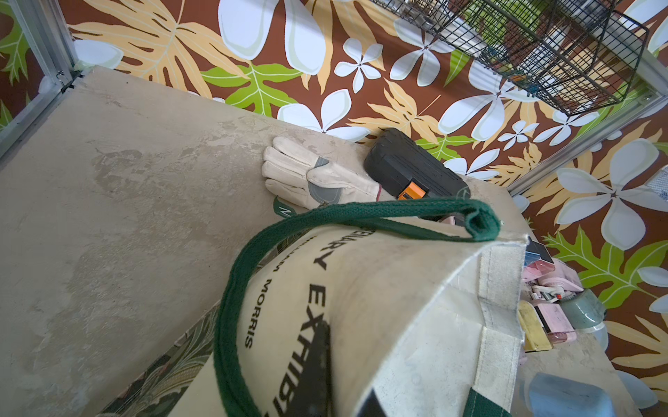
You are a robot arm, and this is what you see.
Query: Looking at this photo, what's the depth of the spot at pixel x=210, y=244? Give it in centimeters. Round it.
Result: 32 cm
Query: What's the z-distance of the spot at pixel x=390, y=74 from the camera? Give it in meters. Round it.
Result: 0.48 m
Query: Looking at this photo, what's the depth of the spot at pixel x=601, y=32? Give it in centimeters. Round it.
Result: 44 cm
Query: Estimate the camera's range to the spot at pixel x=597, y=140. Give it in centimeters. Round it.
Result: 65 cm
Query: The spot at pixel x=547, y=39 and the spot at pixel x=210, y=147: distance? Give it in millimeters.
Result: 654 mm
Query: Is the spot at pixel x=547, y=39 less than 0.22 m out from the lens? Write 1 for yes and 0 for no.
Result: 0
